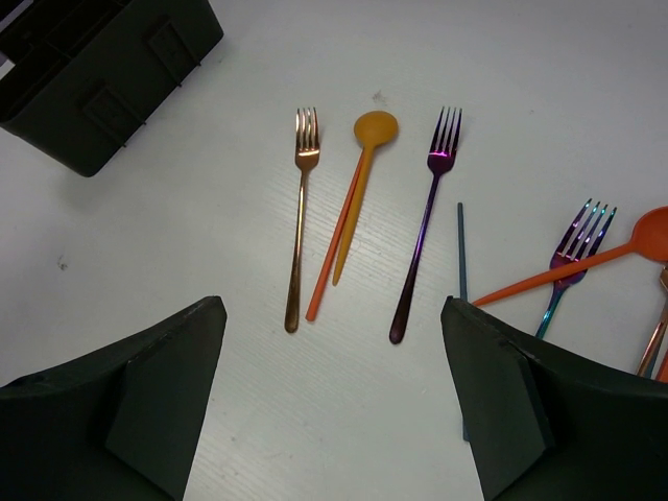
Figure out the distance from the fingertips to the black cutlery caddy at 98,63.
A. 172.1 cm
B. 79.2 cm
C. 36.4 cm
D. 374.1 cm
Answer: C.
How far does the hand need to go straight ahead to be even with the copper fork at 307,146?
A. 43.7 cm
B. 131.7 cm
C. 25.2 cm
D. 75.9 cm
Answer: C.
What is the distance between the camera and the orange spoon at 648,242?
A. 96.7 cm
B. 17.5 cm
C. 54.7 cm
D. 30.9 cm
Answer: D.
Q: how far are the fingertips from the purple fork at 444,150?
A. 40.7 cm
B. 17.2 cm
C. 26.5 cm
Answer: C.
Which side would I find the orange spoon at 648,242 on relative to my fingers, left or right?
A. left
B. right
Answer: B.
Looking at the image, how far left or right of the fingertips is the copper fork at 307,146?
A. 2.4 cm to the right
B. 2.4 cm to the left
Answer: B.
